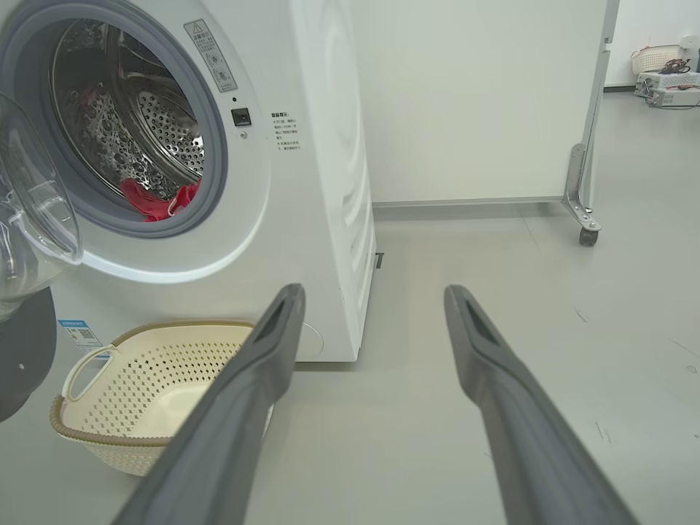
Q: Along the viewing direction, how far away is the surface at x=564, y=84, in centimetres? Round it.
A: 90 cm.
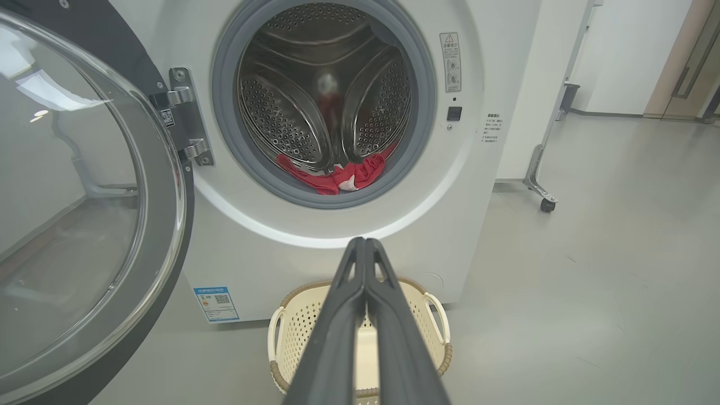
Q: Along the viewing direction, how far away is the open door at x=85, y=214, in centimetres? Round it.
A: 26 cm.
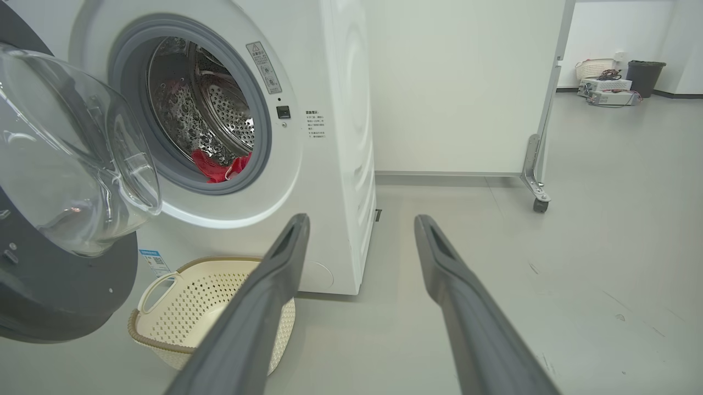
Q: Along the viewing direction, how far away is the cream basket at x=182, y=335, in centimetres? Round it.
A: 60 cm.
